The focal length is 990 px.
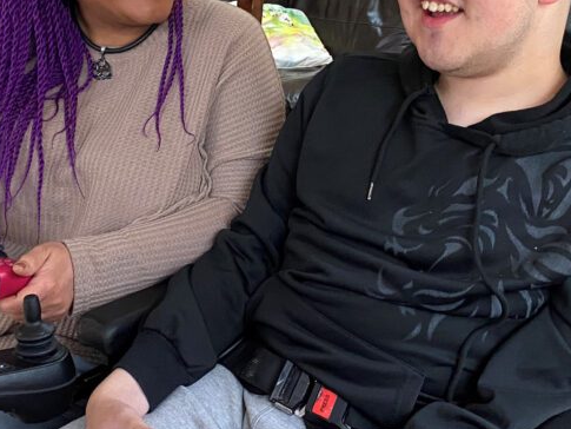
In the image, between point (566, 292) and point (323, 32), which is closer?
point (566, 292)

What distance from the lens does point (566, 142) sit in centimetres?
116

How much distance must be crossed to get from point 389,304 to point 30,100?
2.10 ft

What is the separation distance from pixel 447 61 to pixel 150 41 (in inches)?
19.6

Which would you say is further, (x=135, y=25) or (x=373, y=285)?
(x=135, y=25)

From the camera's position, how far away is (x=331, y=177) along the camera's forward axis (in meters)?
1.31

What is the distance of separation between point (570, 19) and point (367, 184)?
1.30ft

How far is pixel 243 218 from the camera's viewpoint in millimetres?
1397

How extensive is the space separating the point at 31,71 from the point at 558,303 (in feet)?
2.79

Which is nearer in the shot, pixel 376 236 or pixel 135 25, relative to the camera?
pixel 376 236

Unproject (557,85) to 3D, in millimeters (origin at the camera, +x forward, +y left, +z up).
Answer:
(1247, -344, 163)

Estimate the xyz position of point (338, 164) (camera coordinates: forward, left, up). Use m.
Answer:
(1.31, -0.07, 0.07)

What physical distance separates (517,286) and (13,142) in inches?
30.1

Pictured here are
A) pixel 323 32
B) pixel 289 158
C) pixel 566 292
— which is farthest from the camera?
pixel 323 32

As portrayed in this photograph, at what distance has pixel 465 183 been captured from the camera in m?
1.20

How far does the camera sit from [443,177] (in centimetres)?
122

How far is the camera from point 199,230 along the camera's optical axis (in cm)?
141

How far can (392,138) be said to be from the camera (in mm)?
1281

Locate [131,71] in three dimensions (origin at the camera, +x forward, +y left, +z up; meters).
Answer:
(1.47, 0.23, 0.22)

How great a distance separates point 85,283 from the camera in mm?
1325

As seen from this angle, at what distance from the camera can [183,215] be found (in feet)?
4.64

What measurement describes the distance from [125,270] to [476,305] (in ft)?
1.58

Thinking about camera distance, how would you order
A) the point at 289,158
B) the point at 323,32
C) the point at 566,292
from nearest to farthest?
1. the point at 566,292
2. the point at 289,158
3. the point at 323,32
